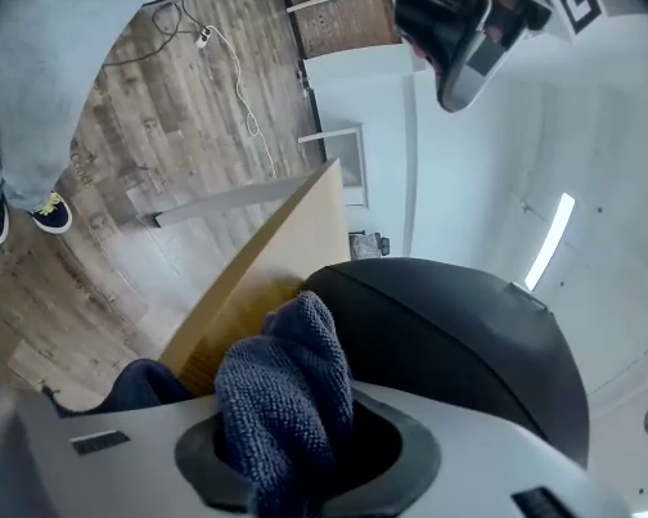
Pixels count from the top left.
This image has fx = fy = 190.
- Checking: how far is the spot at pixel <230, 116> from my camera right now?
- The depth is 108.6 cm.
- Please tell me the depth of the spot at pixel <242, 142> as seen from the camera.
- It's roughly 123.2 cm from the lens.
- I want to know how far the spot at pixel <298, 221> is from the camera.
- The depth is 24.2 cm.
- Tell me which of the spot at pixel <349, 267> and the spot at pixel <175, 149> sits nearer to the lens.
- It's the spot at pixel <349, 267>.
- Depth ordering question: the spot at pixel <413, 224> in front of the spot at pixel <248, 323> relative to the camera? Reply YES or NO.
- NO
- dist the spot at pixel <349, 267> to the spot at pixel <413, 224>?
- That's roughly 359.1 cm.
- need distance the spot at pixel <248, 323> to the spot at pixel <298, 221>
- roughly 14.4 cm
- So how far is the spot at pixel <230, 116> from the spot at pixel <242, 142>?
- Looks like 19.5 cm.
